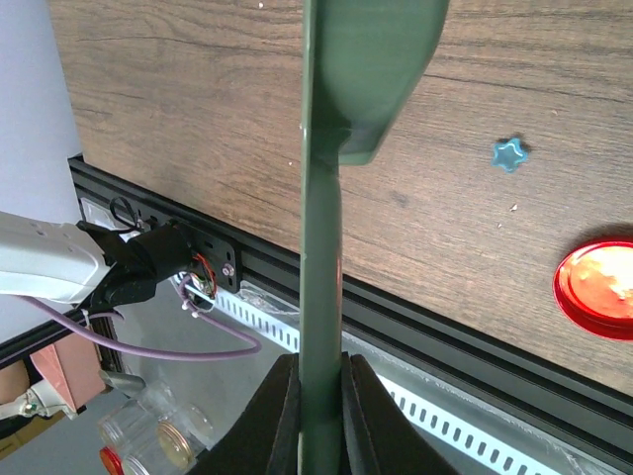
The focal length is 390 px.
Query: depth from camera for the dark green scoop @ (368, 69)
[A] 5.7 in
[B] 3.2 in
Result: B
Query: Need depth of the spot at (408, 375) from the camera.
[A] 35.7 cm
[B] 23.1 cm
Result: A
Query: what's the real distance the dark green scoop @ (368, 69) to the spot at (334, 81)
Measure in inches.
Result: 0.3 in
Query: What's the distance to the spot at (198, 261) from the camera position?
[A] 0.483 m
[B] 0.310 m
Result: A
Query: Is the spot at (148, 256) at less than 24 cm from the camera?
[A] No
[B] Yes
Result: A
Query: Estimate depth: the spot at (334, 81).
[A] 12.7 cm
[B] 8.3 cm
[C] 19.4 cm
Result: B
